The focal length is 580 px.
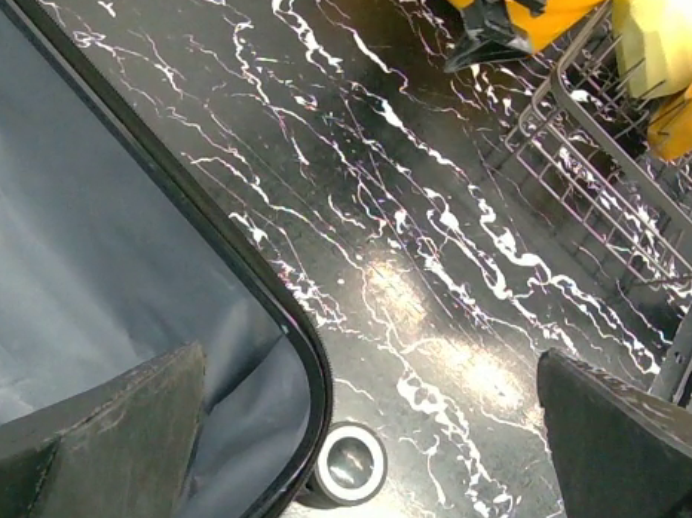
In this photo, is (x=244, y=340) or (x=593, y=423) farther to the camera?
(x=244, y=340)

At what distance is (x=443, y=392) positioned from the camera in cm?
46.0

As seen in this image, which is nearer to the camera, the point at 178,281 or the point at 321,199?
the point at 178,281

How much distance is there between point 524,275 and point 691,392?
0.693 feet

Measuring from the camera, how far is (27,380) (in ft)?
1.145

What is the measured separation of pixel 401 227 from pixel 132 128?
0.246 meters

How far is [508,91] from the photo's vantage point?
59.2 cm

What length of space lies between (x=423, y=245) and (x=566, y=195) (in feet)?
0.580

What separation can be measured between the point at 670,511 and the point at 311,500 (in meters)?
0.339

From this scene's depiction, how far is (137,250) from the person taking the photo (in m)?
0.361

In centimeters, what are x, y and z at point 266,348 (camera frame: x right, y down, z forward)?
(-4.7, 5.3, 34.3)

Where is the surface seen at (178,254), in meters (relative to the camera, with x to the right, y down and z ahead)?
(-0.097, -0.002, 0.342)

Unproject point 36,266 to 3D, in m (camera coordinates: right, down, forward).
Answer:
(-0.198, 0.005, 0.379)

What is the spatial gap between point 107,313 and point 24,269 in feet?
0.187

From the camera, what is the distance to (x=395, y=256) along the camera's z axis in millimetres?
486

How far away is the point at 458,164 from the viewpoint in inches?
21.25

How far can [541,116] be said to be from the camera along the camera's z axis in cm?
54.0

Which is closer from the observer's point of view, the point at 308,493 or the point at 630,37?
the point at 308,493

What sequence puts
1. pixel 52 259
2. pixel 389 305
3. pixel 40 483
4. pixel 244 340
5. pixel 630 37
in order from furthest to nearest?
pixel 630 37
pixel 389 305
pixel 52 259
pixel 244 340
pixel 40 483

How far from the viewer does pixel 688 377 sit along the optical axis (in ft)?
1.820

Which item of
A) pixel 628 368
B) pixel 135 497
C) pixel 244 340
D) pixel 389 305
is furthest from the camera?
pixel 628 368

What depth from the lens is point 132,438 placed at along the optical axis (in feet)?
0.348

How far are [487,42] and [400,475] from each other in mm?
329
